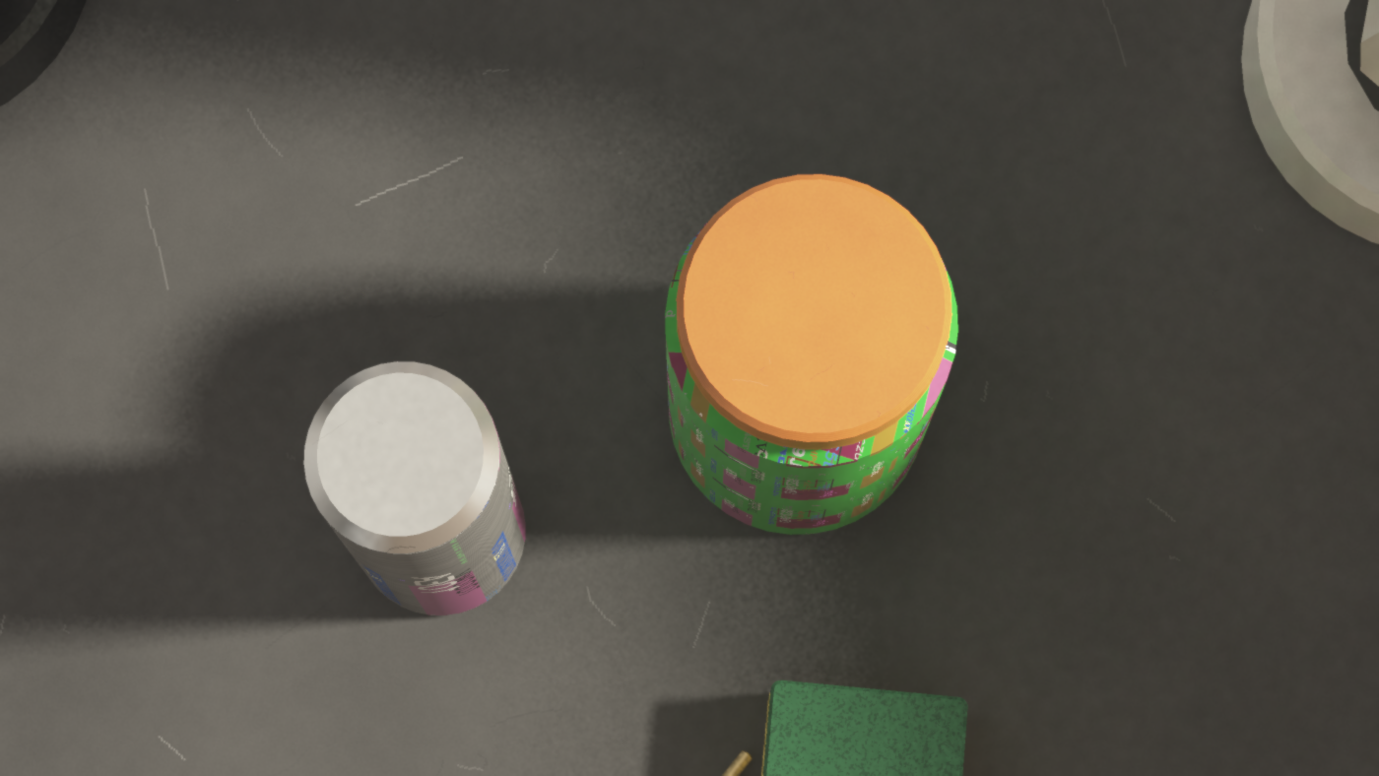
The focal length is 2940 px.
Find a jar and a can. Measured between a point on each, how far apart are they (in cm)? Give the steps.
Jar: at (806, 352), depth ≈ 78.7 cm
Can: at (417, 486), depth ≈ 78.9 cm
Gap in the image plane ≈ 11.1 cm
Depth gap = 78.9 - 78.7 = 0.2 cm
Total distance = √(gap in the image plane² + depth gap²) = √(11.1² + 0.2²) = 11.1 cm
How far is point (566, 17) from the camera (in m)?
0.96
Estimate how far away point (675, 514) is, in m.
0.92
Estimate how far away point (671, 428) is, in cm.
91.7
